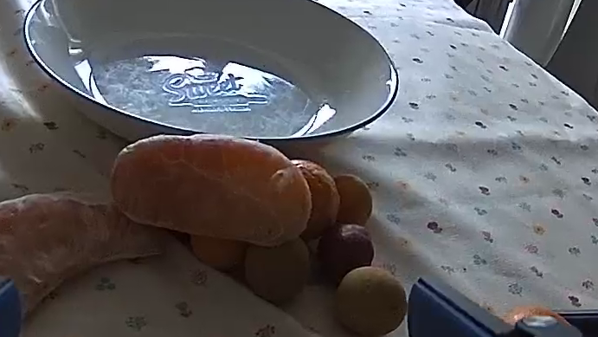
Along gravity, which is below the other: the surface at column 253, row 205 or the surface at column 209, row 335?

surface at column 209, row 335

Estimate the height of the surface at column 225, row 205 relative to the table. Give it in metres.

0.035

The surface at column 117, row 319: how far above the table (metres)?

0.000

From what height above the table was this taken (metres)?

0.182

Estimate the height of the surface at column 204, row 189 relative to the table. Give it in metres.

0.037

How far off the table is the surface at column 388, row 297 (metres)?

0.017

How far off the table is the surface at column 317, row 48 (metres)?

0.018

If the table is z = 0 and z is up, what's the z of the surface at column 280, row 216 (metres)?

0.036

